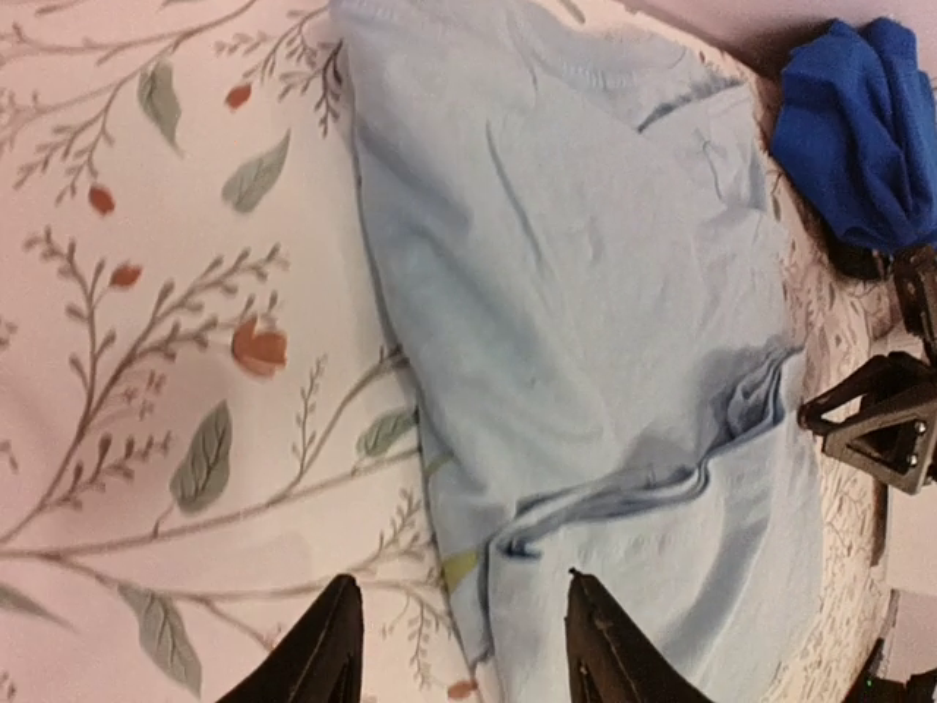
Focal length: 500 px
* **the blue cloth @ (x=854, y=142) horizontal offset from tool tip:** Right by 28.4 centimeters.
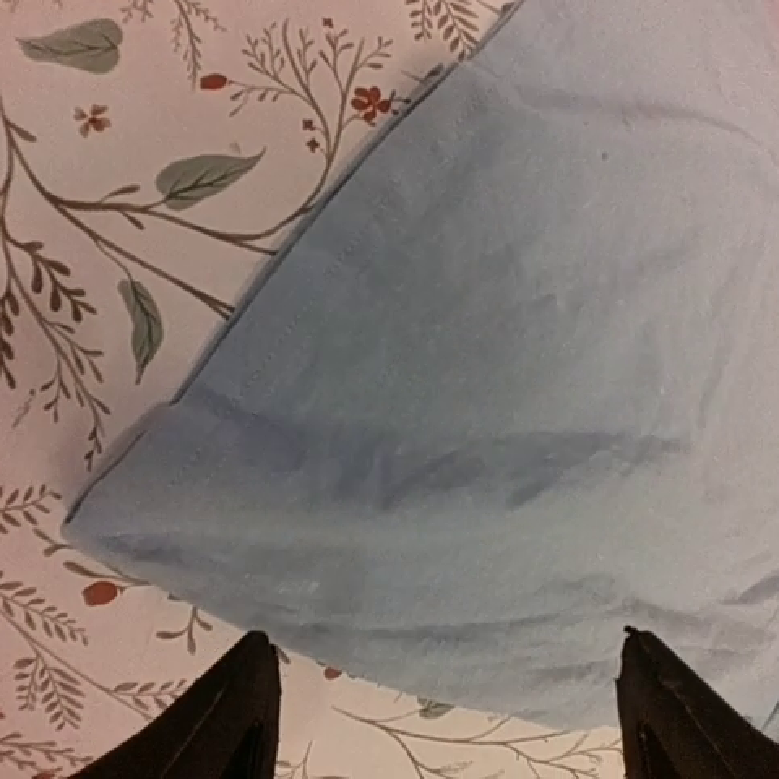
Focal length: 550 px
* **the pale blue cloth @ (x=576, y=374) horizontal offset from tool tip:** Right by 4.9 centimeters.
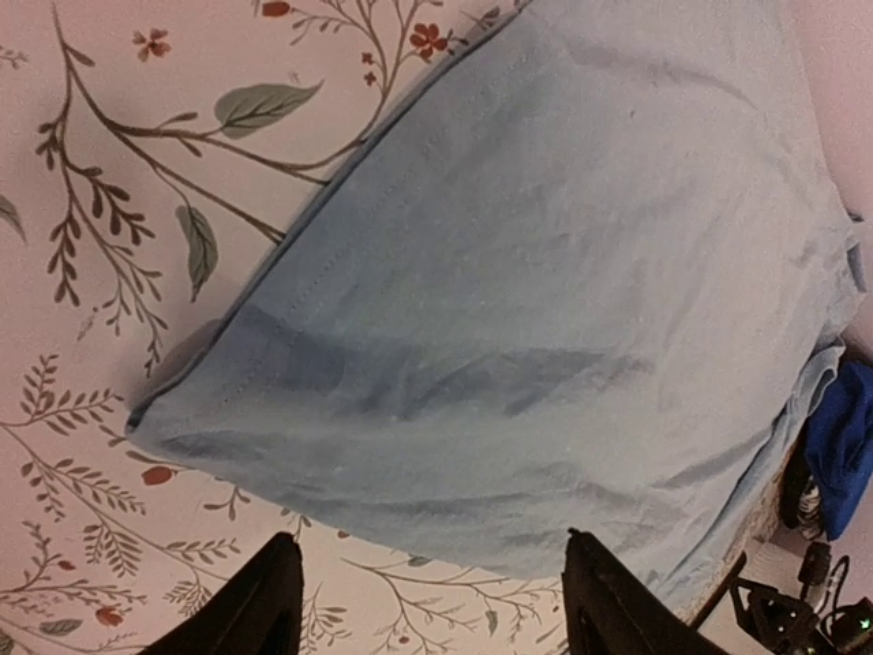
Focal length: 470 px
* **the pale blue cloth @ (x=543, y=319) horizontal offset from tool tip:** Right by 4.6 centimeters.
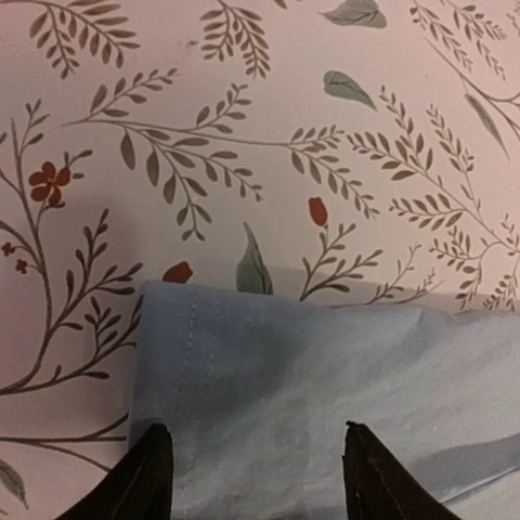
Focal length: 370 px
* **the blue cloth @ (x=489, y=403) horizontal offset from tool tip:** Right by 11.5 centimeters.
